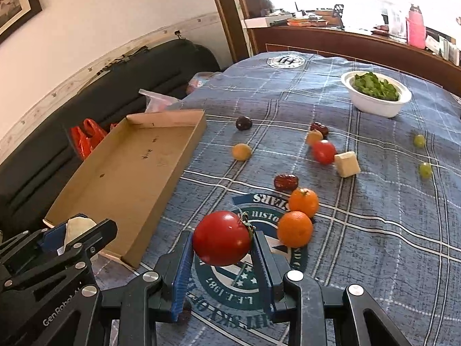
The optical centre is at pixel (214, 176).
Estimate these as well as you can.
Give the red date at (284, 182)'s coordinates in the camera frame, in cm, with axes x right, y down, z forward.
7.6, 0.0, 24.4

